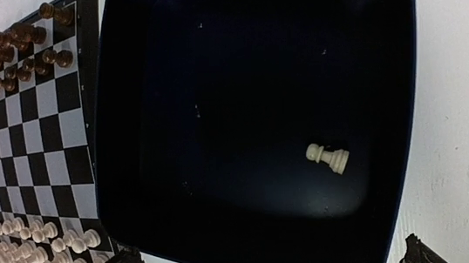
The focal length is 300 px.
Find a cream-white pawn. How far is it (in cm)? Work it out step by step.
Pixel: (337, 158)
Edges: (306, 153), (346, 163)
Size in pixels = √((346 − 306)² + (163 − 153)²) = 41 px
Physical size ≈ 2.7 cm
Depth = focal length × physical size / size in pixels = 300 × 2.7 / 41 = 19.8 cm
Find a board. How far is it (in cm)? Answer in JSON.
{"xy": [47, 182], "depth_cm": 22.7}
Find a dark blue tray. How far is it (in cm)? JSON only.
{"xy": [242, 58], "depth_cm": 20.6}
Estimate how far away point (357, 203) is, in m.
0.20
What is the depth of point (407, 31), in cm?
14.3
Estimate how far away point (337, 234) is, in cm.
19.9
